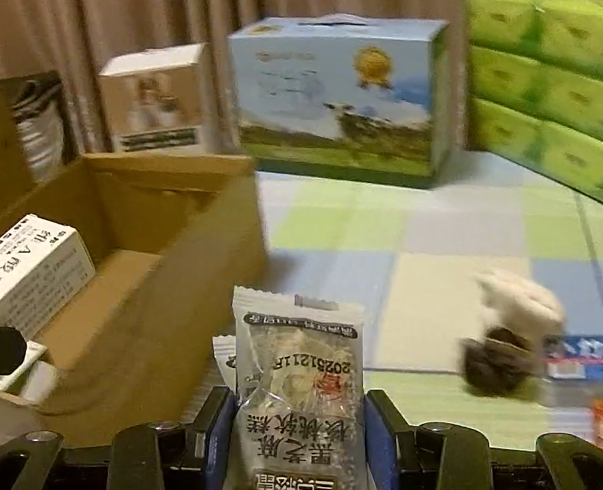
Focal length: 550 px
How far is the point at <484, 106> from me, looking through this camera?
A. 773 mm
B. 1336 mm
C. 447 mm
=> A.
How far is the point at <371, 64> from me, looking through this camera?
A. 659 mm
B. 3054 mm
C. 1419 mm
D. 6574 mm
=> A.
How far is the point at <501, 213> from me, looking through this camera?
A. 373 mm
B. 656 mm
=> B.
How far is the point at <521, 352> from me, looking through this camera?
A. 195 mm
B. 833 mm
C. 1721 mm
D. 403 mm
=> D.
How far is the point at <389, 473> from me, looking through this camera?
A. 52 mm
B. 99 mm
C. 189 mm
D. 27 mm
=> B.
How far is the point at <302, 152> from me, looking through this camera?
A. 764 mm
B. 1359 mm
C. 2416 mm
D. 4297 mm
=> A.
